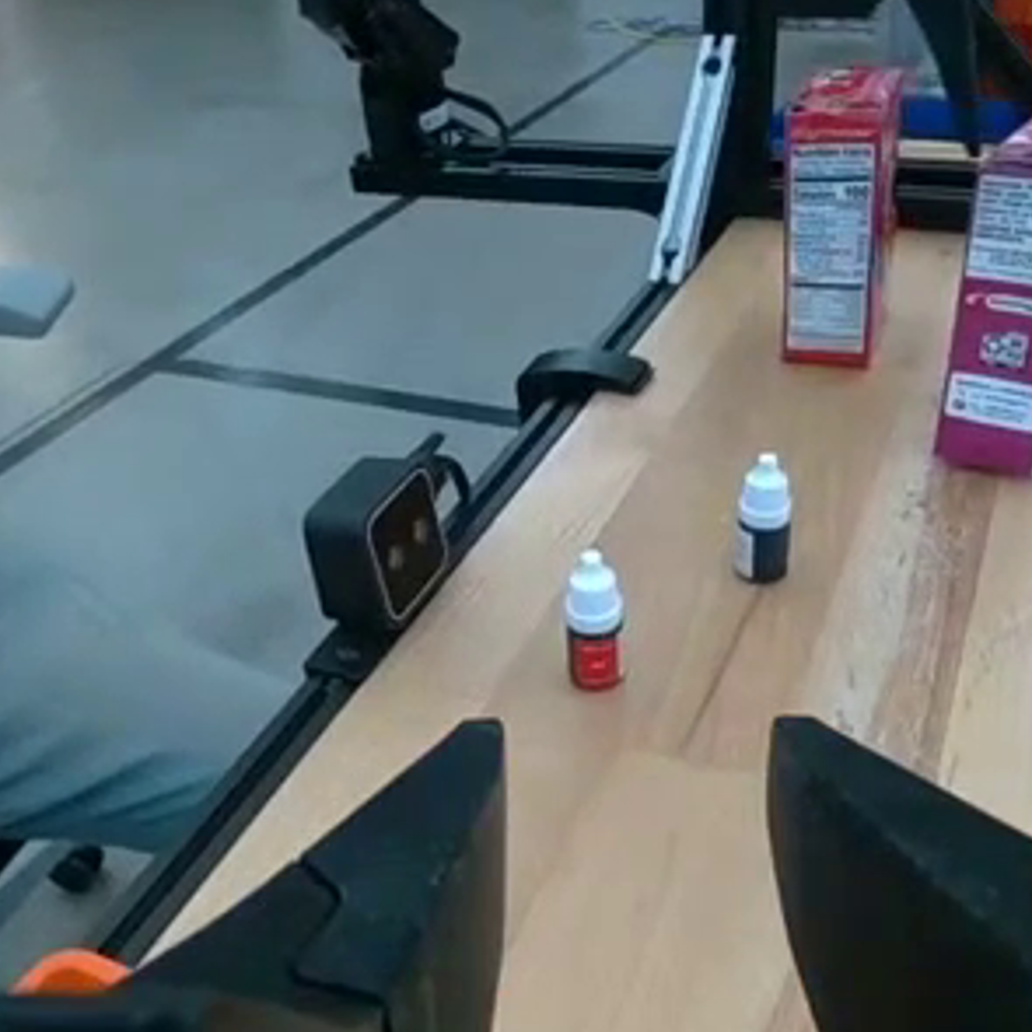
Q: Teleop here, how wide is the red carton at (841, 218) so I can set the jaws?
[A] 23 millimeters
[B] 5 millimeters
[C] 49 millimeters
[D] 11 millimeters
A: C
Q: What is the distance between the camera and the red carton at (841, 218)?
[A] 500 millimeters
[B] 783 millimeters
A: A
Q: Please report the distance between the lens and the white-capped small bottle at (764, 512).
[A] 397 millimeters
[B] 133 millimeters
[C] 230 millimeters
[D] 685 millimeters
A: A
